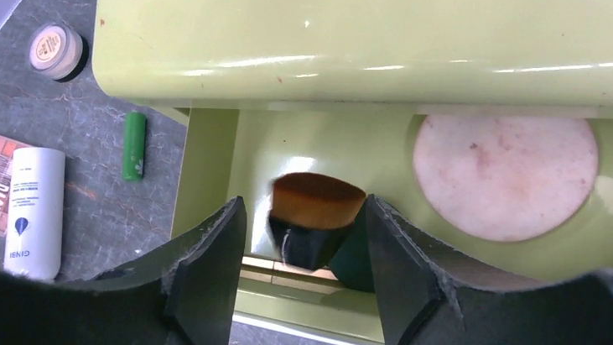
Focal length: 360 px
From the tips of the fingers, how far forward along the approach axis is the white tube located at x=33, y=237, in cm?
~7.9 centimeters

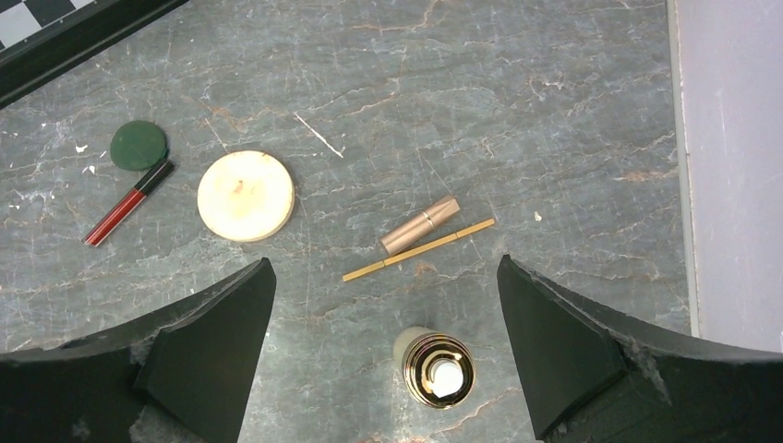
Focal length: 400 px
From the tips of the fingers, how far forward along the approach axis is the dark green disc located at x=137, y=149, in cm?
~21.5 centimeters

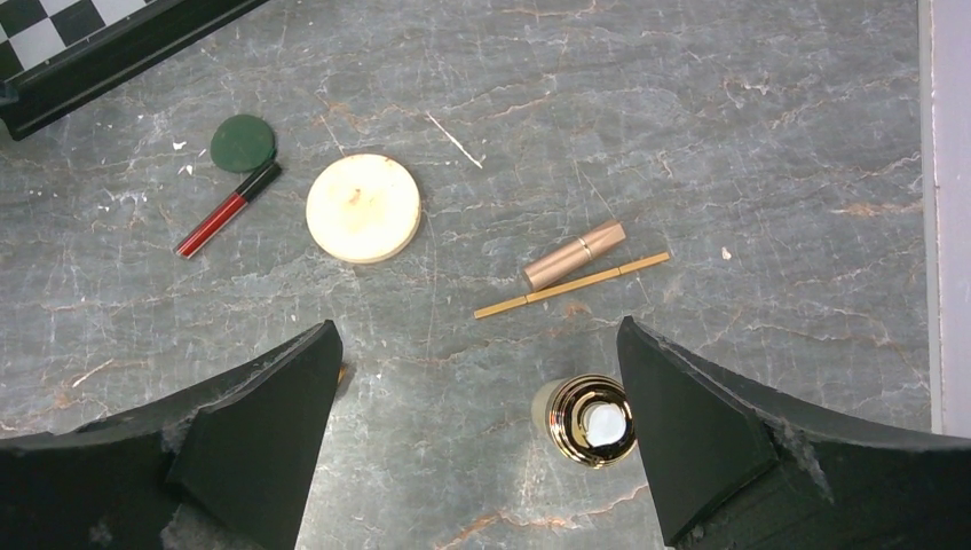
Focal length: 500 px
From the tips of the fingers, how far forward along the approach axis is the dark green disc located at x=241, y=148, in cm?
~25.3 centimeters

